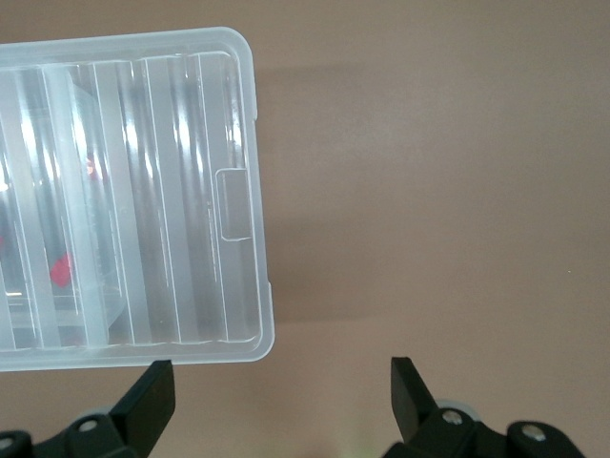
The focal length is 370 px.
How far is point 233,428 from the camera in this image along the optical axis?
0.671 meters

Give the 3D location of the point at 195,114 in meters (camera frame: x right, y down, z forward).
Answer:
(-0.142, -0.149, 0.469)

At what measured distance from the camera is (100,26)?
1.883 feet

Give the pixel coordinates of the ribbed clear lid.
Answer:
(191, 191)

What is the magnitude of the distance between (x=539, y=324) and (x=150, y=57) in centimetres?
71.4

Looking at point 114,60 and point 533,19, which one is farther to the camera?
point 533,19

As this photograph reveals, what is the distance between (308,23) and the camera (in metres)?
0.566

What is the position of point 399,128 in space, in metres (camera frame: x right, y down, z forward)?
(0.147, -0.162, 0.586)

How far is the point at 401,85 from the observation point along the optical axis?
1.889ft

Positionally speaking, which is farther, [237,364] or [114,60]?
[237,364]

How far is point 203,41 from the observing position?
0.397m

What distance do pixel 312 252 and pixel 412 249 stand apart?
167 millimetres

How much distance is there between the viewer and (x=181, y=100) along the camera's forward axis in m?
0.465

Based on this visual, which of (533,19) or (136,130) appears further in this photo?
(533,19)

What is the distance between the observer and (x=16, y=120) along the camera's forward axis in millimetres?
440

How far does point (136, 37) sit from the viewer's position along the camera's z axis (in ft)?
1.287

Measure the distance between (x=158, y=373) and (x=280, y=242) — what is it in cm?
48.4

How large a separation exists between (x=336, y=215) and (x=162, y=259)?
277 mm
